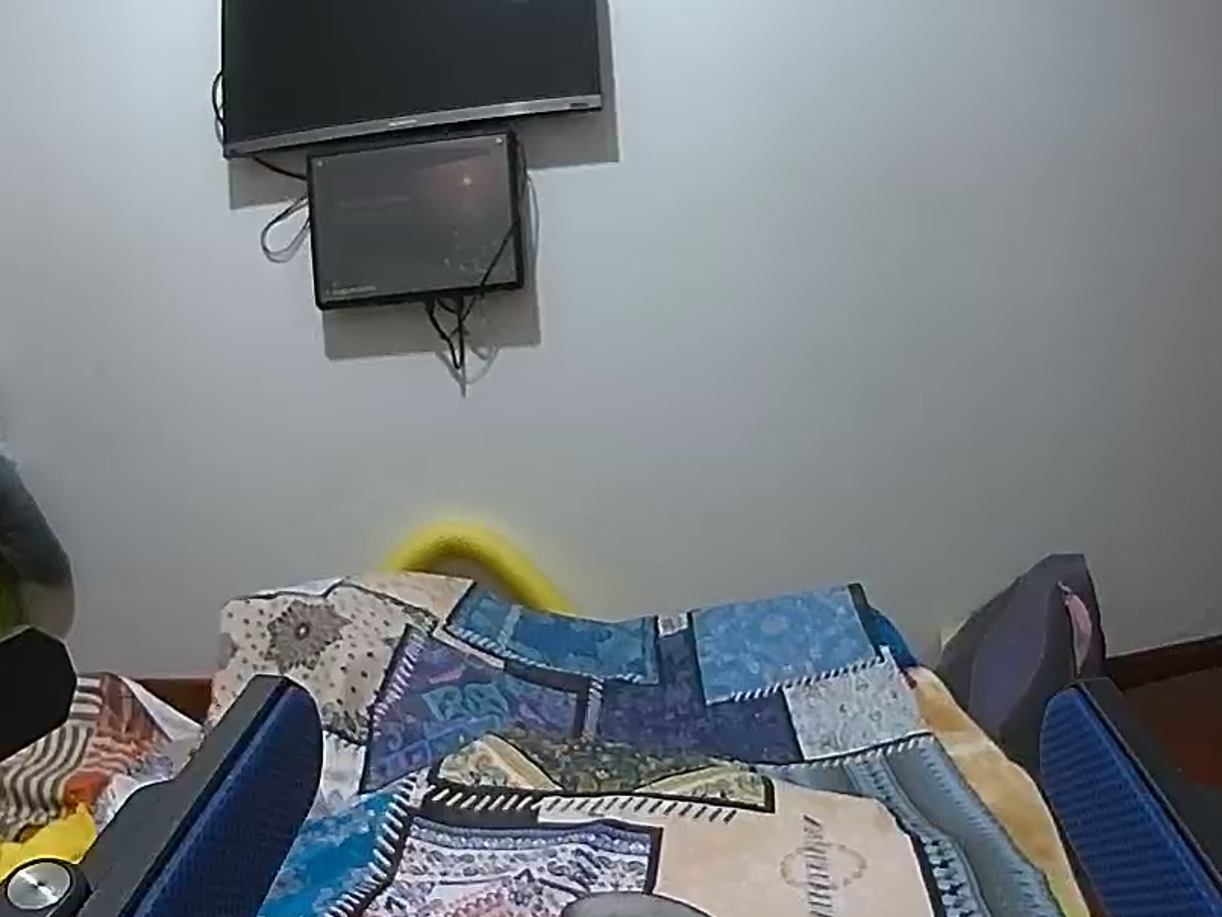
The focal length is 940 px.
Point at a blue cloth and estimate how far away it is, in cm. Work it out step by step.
Location: (748, 649)
Endpoints: (698, 657), (865, 627)
Size in the image = √((865 - 698)² + (657 - 627)²) = 170 px
True size ≈ 19.1 cm
Distance = focal length · true size / size in the image = 940 · 19.1 / 170 = 105.6 cm
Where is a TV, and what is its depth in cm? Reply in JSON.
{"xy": [437, 12], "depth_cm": 155.6}
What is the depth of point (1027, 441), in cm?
180.5
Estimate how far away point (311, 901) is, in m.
0.500
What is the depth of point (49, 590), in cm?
174.0
